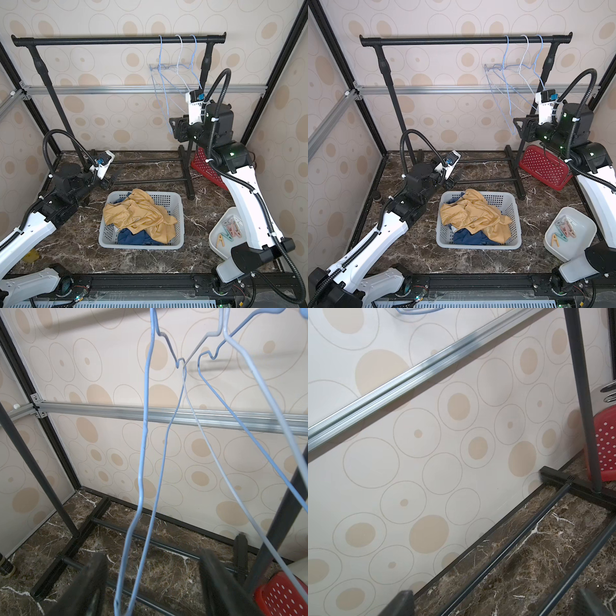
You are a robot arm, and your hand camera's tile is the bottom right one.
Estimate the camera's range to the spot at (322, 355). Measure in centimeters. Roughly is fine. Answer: about 42 centimeters
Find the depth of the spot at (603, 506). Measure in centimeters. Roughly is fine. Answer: about 48 centimeters
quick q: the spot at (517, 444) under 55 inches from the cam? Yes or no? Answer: yes
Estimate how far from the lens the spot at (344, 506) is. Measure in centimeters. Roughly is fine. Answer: about 50 centimeters
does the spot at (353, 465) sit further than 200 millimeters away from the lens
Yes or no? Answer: yes
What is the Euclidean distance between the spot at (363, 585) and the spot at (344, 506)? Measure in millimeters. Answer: about 199 millimeters
